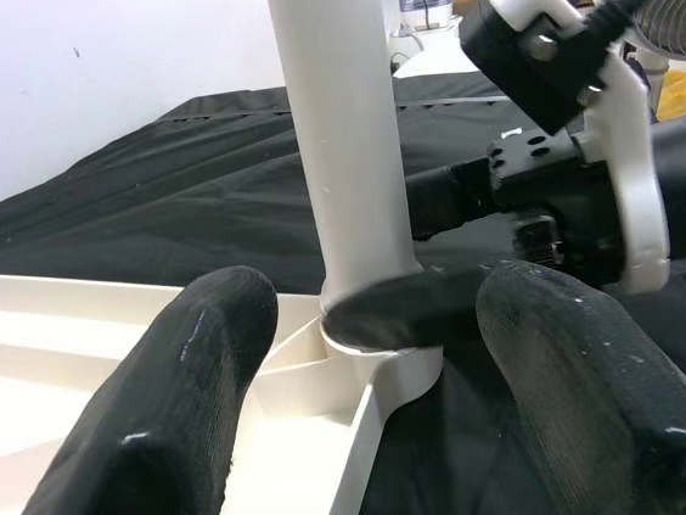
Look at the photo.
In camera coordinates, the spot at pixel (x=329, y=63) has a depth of 16 cm.
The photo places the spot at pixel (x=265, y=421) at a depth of 21 cm.
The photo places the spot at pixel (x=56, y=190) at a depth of 52 cm.
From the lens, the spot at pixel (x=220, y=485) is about 7 cm away.
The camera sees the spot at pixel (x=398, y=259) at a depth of 19 cm.
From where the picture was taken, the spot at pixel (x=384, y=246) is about 18 cm away.
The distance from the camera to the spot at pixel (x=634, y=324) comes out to 7 cm.
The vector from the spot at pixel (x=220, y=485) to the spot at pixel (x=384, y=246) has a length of 12 cm.
